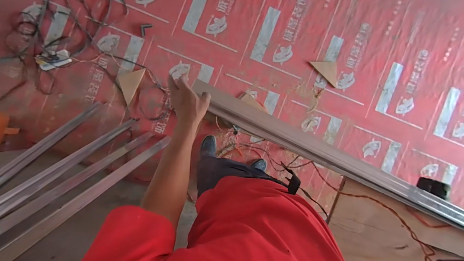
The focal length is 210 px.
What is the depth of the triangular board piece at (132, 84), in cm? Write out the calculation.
Opposite edges: (144, 68), (127, 105)
True size ≈ 28.1 cm
Size in the image = sqrt((144 - 127)^2 + (105 - 68)^2) = 41 px
Distance = focal length * true size / size in the image = 210 * 28.1 / 41 = 143.9 cm
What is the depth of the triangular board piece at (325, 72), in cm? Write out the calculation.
Opposite edges: (310, 61), (337, 87)
True size ≈ 27.9 cm
Size in the image = sqrt((337 - 310)^2 + (87 - 61)^2) = 37 px
Distance = focal length * true size / size in the image = 210 * 27.9 / 37 = 158.4 cm
